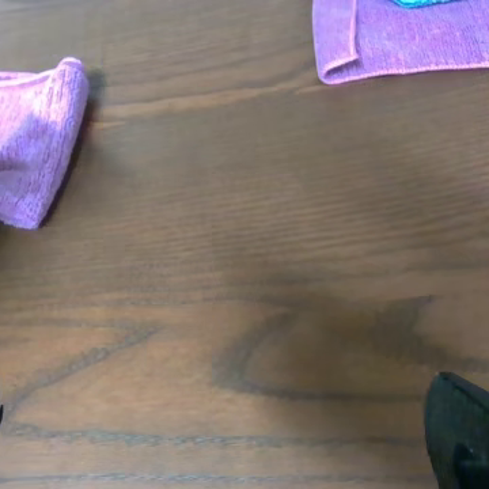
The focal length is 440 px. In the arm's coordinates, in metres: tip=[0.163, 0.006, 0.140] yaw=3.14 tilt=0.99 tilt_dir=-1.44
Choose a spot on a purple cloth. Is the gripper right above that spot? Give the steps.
Purple cloth: pixel (379, 38)
Going straight down, the gripper lands at: (269, 465)
Gap right in the picture ≈ 0.110 m
Gap up in the picture ≈ 0.302 m
Picture right, in the arm's axes = (cos(yaw), sin(yaw)) = (cos(3.14), sin(3.14)) = (-1.000, 0.002)
Picture up, in the arm's axes = (-sin(yaw), cos(yaw)) = (-0.002, -1.000)
Move = gap right · picture right + gap up · picture up = 0.110 · (-1.000, 0.002) + 0.302 · (-0.002, -1.000) = (-0.111, -0.302) m
Target = tip + move = (0.163, 0.006) + (-0.111, -0.302) = (0.052, -0.296) m
Distance to move = √((-0.111)² + (-0.302)²) = 0.322 m
Lined up (within 0.02 m)? 0.322 ≥ 0.02, so no
